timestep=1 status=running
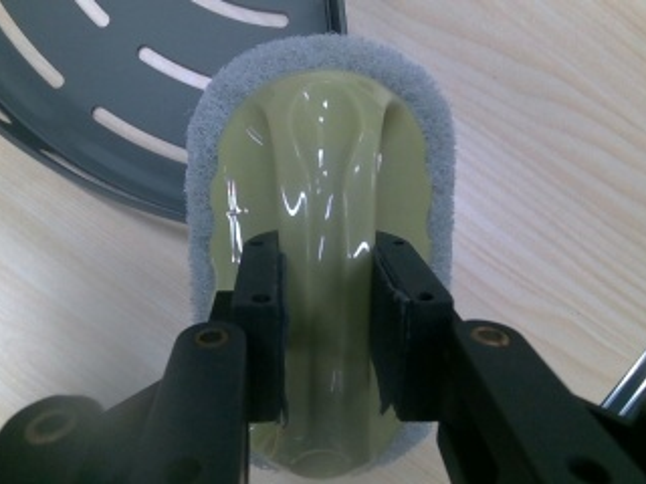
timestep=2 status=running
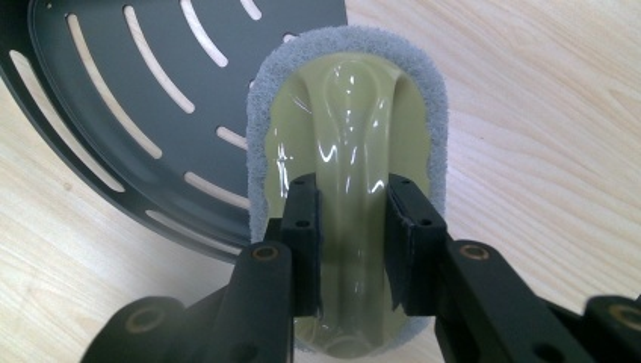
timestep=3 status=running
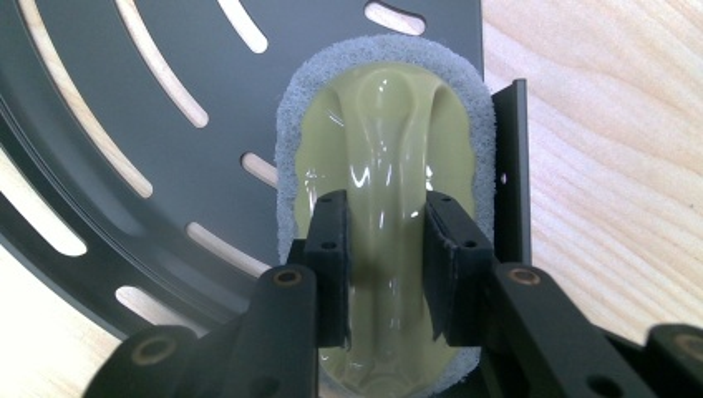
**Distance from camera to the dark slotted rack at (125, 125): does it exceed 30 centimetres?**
no

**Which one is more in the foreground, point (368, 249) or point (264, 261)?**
point (368, 249)

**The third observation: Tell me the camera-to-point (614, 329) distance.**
16.2 centimetres

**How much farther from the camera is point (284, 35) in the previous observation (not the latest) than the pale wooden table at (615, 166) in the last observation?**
8.2 centimetres

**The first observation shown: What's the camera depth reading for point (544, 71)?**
25.0 centimetres

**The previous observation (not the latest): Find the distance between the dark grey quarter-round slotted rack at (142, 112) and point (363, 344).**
22.0 centimetres

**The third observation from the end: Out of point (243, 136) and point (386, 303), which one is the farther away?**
point (243, 136)

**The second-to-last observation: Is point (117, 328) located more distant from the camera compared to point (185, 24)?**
no

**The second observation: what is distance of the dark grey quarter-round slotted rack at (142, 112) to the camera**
23.7 centimetres

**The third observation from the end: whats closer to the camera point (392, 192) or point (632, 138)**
point (392, 192)

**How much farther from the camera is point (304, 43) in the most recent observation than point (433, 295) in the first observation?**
7.1 centimetres

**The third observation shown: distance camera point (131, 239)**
16.3 centimetres

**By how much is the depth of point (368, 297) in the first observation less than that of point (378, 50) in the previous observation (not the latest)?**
2.9 centimetres

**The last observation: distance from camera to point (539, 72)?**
14.9 centimetres

